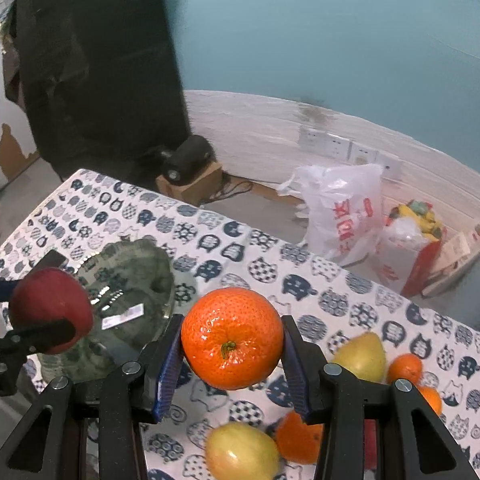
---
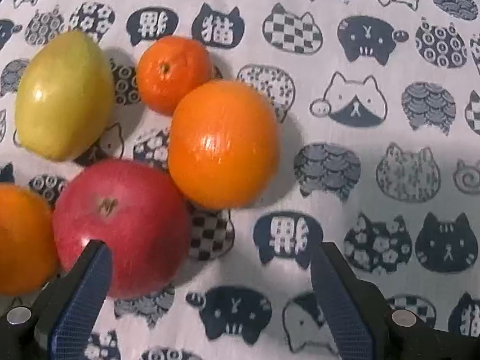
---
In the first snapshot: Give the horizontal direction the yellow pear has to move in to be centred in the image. left
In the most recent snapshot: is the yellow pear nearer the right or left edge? left
